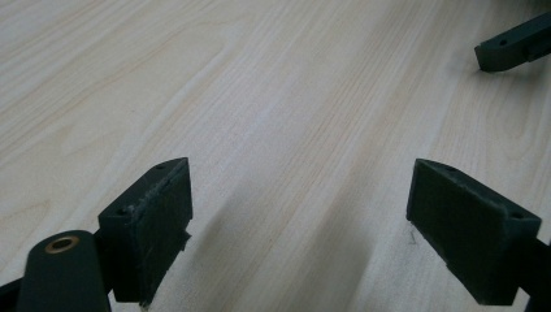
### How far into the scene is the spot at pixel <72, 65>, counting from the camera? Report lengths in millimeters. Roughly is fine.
about 149 millimeters

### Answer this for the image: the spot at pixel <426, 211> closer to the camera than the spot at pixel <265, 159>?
yes

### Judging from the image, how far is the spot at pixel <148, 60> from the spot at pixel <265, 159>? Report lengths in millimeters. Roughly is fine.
about 87 millimeters

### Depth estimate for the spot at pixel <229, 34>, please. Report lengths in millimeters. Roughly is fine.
about 167 millimeters

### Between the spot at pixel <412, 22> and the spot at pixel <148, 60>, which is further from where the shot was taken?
the spot at pixel <412, 22>

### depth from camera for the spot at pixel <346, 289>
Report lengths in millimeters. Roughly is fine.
about 110 millimeters

